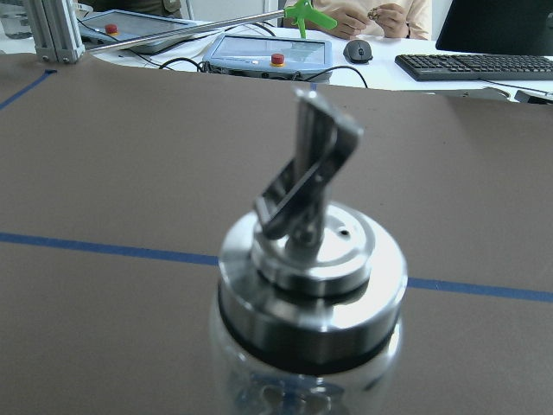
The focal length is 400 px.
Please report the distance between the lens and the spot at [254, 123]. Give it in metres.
That's 0.520 m.
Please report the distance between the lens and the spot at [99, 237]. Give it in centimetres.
Roughly 34.1 cm from the viewpoint.
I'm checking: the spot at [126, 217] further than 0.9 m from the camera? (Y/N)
N.
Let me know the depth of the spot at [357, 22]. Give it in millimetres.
The depth is 1180 mm.
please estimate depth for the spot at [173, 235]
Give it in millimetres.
About 348 mm.
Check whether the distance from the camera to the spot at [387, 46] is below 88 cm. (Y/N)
N.
